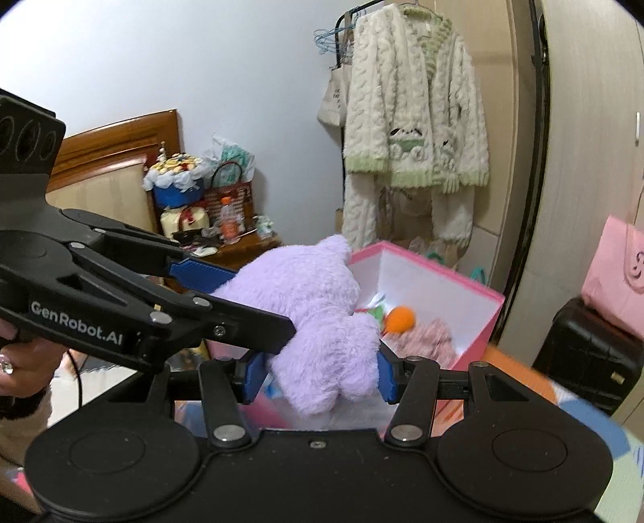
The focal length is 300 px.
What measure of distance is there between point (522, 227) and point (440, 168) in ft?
1.134

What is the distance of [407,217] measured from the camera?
54.53 inches

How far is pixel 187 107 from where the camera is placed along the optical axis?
102.3 centimetres

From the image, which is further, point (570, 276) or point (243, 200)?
point (243, 200)

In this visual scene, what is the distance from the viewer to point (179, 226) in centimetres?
103.4

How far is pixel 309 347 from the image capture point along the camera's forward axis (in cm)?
12.1

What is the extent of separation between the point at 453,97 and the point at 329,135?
690mm

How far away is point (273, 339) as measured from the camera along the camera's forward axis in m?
0.120

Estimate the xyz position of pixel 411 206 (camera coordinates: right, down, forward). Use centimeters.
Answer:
(44.1, -33.8, 132.4)

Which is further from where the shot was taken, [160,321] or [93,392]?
[93,392]

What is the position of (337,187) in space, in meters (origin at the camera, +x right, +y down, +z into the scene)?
(0.106, -0.476, 1.504)

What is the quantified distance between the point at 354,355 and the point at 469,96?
1.052 m

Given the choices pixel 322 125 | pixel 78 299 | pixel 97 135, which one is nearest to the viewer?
pixel 78 299

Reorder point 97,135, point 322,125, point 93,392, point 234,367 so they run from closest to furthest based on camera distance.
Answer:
point 234,367 < point 93,392 < point 97,135 < point 322,125

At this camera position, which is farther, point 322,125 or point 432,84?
point 322,125

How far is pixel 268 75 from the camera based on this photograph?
109.4cm

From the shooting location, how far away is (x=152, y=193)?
1004 millimetres

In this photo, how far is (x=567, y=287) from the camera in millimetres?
728

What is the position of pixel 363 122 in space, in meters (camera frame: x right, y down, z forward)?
(0.132, -0.446, 0.760)

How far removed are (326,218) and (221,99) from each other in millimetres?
808

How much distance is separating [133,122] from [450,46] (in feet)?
4.024

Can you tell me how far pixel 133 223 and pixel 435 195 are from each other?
3.907 feet

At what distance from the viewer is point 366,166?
0.799m
